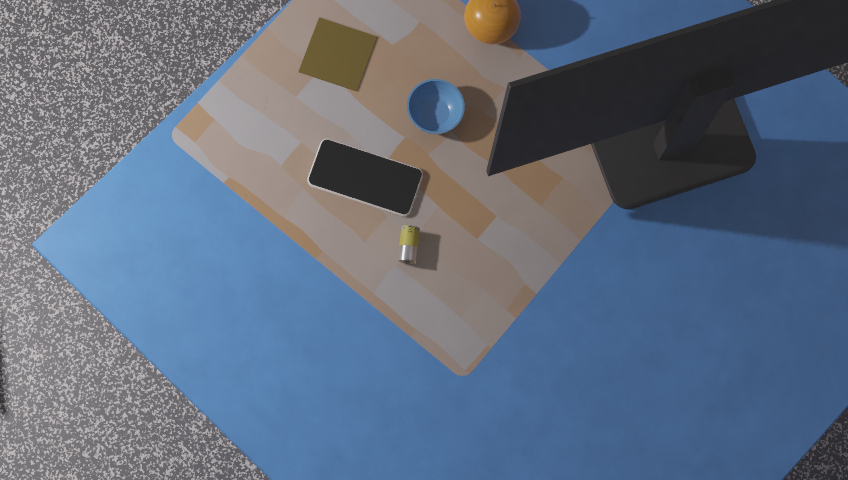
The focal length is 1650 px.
Q: How far is it from the tile seen at x=337, y=54 over to the bowl seen at x=435, y=106, in feet?
A: approximately 0.5 feet
Q: What's the actual width across the bowl, in feet?
A: approximately 0.3 feet
Q: Set the gripper width for the tile: how wide is it, in feet?
A: approximately 0.3 feet
Q: Along the viewing direction, how far away is the battery, in feet?
A: approximately 7.5 feet
